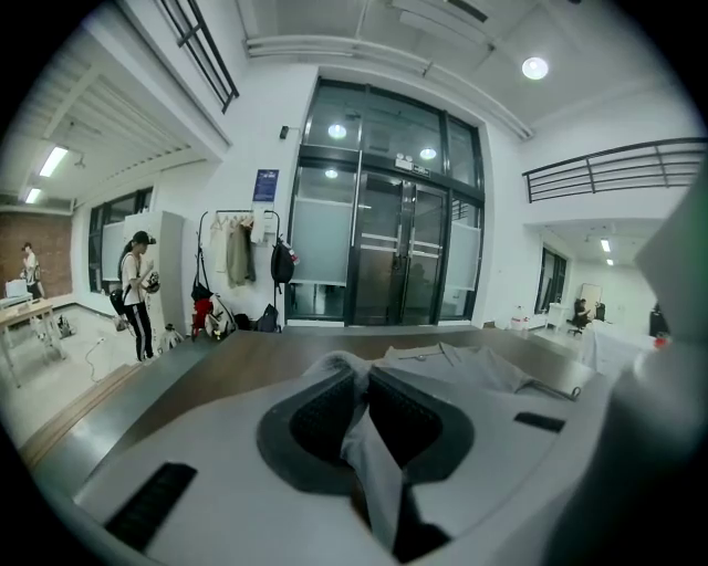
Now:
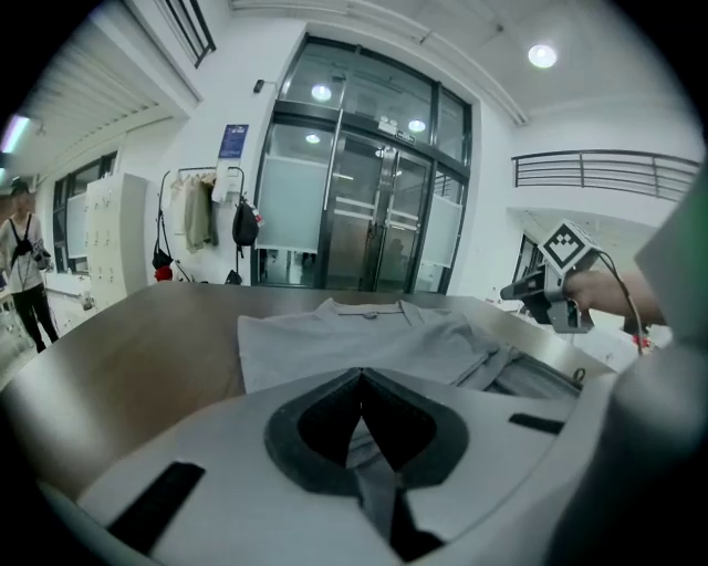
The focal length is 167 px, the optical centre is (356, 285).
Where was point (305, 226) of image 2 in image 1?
[335, 261]
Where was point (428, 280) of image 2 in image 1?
[452, 302]
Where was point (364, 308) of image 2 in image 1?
[414, 352]
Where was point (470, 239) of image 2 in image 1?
[491, 261]
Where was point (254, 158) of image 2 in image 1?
[286, 201]
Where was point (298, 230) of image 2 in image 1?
[328, 265]
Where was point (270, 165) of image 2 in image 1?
[300, 206]
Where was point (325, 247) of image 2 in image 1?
[354, 280]
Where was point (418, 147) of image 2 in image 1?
[433, 179]
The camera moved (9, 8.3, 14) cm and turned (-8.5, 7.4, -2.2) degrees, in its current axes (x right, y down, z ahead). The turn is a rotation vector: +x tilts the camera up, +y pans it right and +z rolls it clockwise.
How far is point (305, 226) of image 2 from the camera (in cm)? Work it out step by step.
Same point in image 1: (335, 261)
Lens distortion: small
Corrected for the turn = (335, 261) rotated by (8.5, -7.4, 2.2) degrees = (313, 233)
Parallax in x = 313 - 305 = 8 px, too small to triangulate
Depth by eye ~ 217.1 cm
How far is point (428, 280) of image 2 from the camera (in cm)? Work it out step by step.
Same point in image 1: (452, 302)
Lens distortion: too large to triangulate
Depth by eye ~ 312.1 cm
